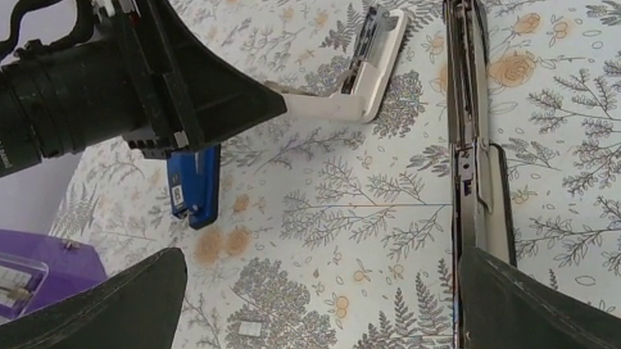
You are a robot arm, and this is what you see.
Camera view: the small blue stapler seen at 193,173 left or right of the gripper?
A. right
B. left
B. left
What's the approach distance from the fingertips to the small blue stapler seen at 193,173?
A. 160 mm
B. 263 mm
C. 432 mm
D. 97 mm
B. 263 mm
